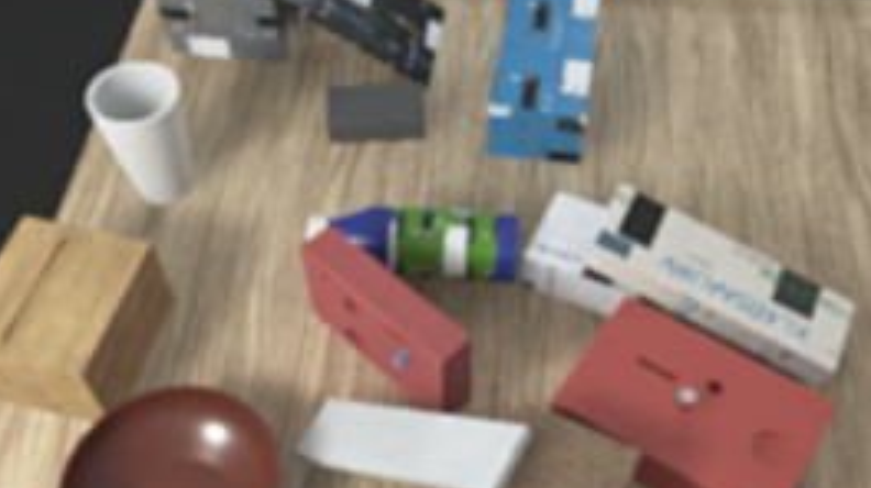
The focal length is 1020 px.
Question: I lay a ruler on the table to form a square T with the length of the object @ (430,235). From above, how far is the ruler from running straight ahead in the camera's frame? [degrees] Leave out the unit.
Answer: 6

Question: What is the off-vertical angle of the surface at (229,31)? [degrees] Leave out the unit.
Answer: 0

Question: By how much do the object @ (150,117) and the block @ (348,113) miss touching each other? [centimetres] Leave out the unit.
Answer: 10.8

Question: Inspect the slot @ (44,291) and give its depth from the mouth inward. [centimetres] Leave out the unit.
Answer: 0.4

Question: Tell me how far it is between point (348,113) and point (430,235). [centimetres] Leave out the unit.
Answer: 16.2

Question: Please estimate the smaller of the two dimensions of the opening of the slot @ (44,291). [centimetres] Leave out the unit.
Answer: 1.9

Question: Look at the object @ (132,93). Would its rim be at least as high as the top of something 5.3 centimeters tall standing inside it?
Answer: Yes.

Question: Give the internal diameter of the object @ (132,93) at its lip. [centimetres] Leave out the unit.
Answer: 5.9

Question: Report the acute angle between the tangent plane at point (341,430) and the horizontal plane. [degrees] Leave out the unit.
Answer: 30

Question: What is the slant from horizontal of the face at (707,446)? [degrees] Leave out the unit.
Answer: 0

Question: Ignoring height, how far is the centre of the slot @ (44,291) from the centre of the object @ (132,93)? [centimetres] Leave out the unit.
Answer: 15.8

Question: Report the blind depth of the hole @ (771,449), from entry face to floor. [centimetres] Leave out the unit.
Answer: 0.5

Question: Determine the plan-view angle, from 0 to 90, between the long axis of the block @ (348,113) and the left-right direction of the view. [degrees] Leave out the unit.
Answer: 3

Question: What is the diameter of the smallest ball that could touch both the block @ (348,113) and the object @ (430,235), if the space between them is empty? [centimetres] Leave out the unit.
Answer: 9.6

